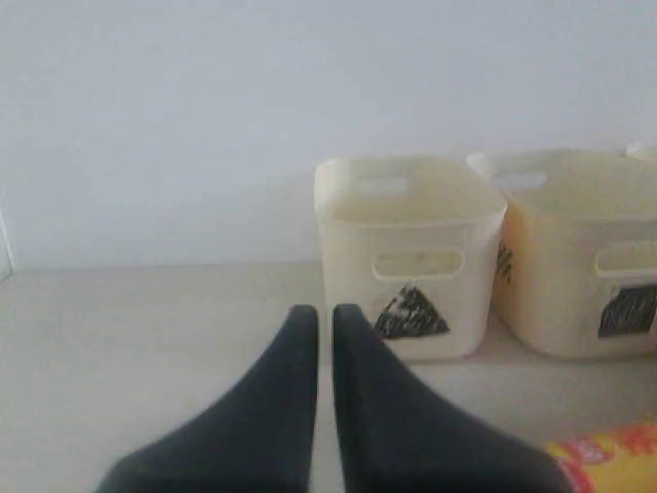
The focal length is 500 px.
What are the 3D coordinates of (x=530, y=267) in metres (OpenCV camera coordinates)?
(0.181, 0.039, 0.453)

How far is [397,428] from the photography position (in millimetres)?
66

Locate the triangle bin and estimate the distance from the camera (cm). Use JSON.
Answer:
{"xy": [411, 258], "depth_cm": 45.0}

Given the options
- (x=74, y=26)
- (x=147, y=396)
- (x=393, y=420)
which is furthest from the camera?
(x=74, y=26)

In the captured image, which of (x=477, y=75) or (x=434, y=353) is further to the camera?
(x=477, y=75)

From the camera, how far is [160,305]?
0.602m

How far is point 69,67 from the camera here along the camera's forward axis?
2.019 feet

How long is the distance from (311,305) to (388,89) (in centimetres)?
28.1

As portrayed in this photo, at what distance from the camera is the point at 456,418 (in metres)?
0.071

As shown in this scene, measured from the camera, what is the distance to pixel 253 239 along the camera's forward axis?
0.700 m

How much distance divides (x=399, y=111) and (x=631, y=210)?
285 mm

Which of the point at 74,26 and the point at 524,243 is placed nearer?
the point at 524,243

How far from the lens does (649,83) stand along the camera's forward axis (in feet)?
2.058

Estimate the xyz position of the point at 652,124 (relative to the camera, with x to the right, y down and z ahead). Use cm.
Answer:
(41.3, -12.5, 64.7)

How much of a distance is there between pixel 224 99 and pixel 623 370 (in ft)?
1.733

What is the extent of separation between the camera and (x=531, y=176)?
0.651 meters

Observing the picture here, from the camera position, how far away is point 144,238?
0.698m

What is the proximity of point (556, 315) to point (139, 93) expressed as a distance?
528 mm
